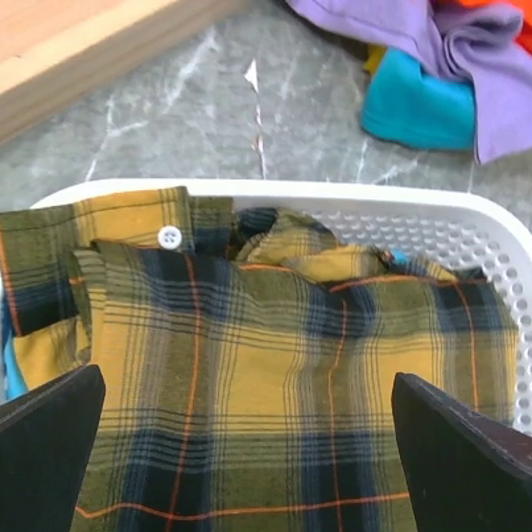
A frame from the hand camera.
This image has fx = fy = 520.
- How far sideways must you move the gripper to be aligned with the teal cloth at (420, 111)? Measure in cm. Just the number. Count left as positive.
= -11.6
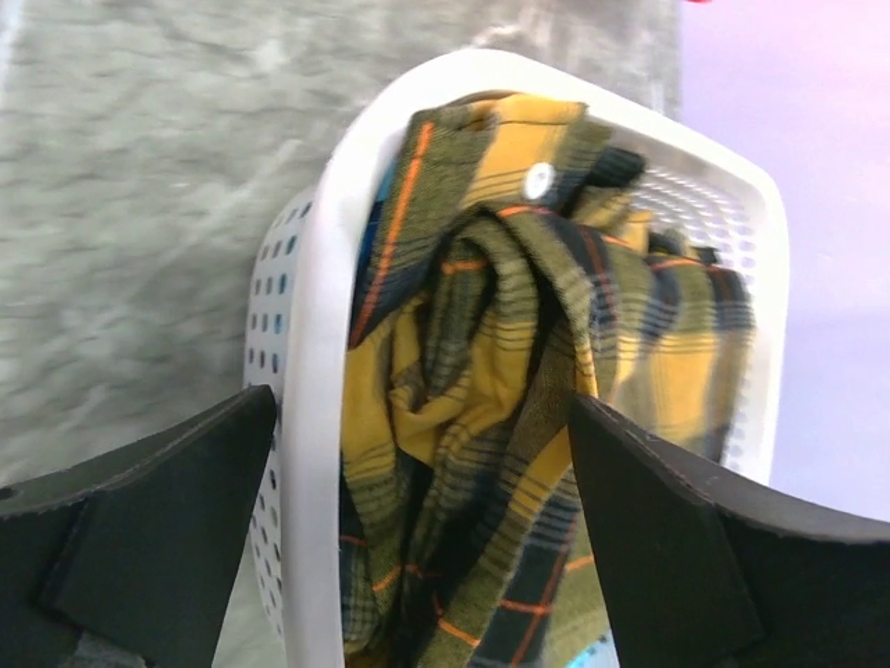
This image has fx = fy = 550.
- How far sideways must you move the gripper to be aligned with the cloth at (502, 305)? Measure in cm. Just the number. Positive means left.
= -2.2
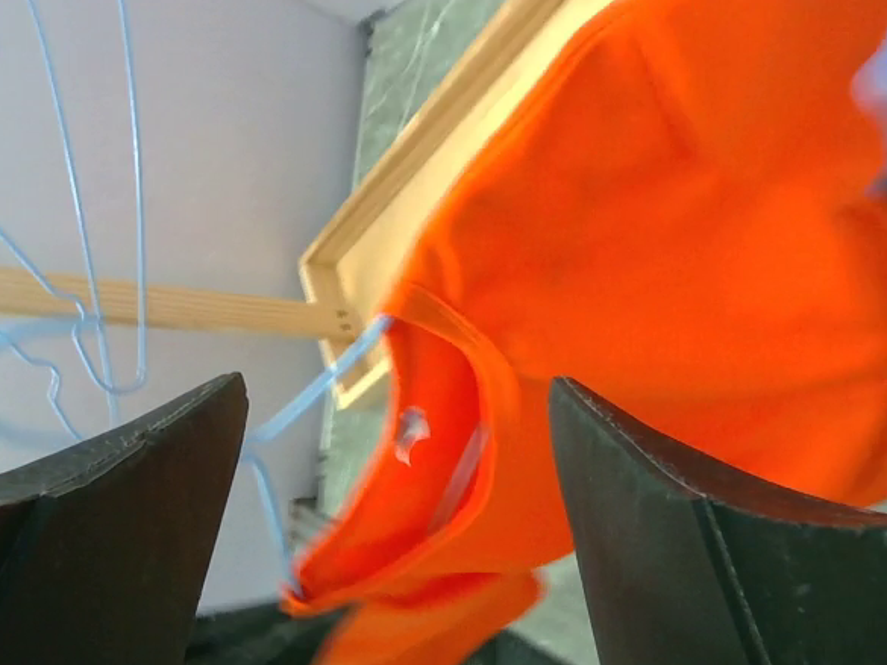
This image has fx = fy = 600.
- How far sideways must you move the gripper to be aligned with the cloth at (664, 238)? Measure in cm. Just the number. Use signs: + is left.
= -12.3
